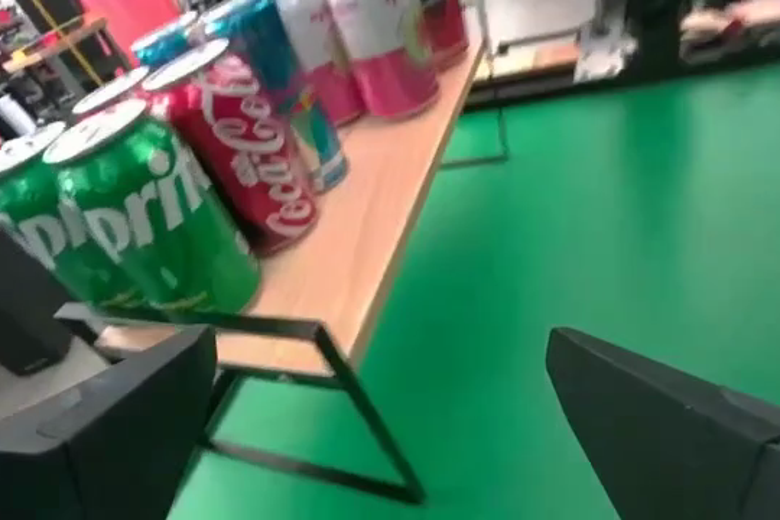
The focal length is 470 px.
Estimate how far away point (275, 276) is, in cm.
29.2
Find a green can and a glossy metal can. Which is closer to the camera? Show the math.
Green can: at (132, 179), depth ≈ 21.1 cm
Glossy metal can: at (123, 87), depth ≈ 28.5 cm
Depths: 21.1 < 28.5
Answer: green can
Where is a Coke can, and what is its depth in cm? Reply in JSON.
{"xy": [210, 98], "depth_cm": 24.6}
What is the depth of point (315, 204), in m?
0.319
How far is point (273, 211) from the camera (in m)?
0.289
